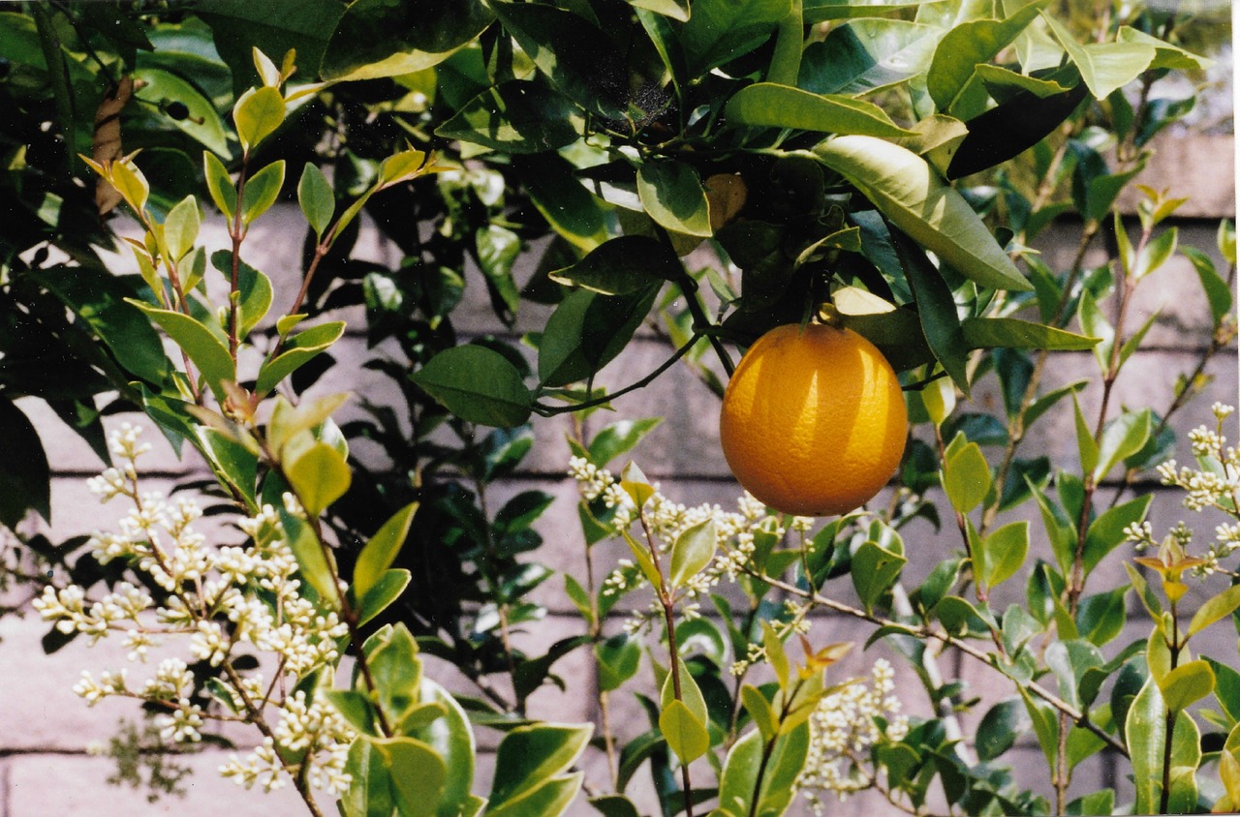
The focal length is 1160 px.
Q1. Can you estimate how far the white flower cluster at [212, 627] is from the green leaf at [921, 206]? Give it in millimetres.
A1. 305 millimetres.

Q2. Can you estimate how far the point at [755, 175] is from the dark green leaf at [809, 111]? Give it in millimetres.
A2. 82 millimetres.

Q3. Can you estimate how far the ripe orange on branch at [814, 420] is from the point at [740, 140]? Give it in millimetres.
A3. 123 millimetres.

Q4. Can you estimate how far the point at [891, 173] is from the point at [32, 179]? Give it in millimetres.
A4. 515 millimetres.

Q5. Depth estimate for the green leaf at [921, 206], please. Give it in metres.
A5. 0.447 metres.

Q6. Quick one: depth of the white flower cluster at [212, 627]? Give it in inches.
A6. 16.2 inches.

